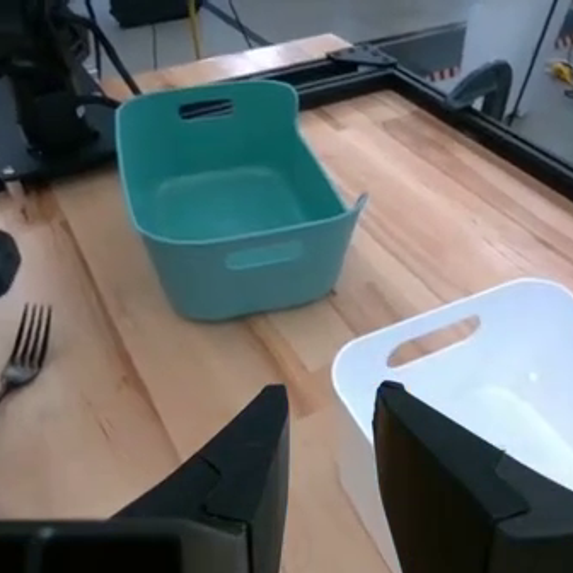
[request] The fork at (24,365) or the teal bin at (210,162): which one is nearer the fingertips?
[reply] The fork.
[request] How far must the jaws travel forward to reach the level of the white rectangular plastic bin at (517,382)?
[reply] 19.0 cm.
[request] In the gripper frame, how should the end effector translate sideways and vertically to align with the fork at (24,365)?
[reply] 17.2 cm to the left, 9.9 cm down.
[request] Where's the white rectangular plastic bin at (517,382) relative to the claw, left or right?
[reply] Right.
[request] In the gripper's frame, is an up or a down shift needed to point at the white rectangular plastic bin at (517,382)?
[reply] Down.
